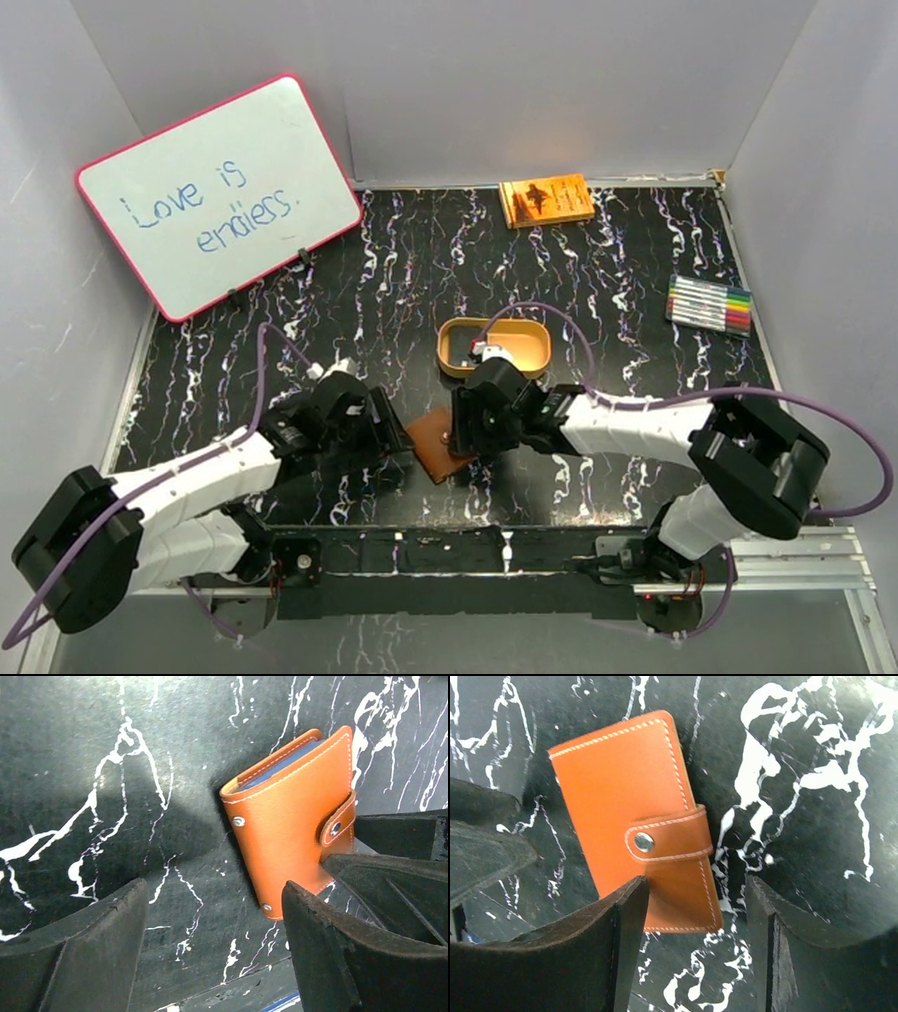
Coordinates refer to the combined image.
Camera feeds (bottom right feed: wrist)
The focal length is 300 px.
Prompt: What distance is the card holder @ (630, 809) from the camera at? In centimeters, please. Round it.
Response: 14 centimeters

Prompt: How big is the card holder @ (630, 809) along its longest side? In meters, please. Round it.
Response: 0.11 meters

